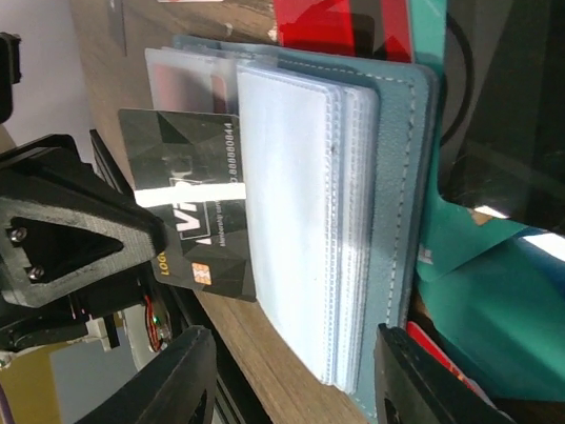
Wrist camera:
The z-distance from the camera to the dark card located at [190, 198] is 0.168 metres.
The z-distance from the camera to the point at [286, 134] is 0.117 metres.
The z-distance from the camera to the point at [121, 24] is 0.297 metres.
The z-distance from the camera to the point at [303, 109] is 0.108 metres.
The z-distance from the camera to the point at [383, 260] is 0.106 metres.
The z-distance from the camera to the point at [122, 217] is 0.181 metres.
